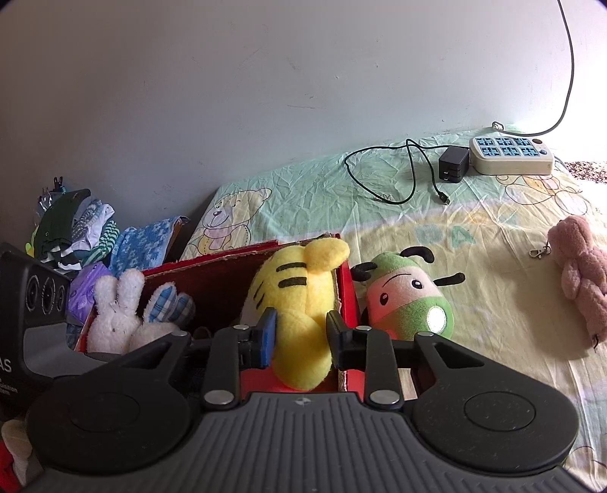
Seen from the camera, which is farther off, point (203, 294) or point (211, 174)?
point (211, 174)

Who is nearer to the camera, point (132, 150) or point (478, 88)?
point (478, 88)

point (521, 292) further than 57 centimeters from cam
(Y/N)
N

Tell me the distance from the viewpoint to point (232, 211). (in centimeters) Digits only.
57.3

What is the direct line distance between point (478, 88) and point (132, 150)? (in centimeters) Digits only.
87.2

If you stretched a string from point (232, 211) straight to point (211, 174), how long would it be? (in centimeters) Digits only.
18.1

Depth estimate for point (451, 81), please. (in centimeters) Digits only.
46.8

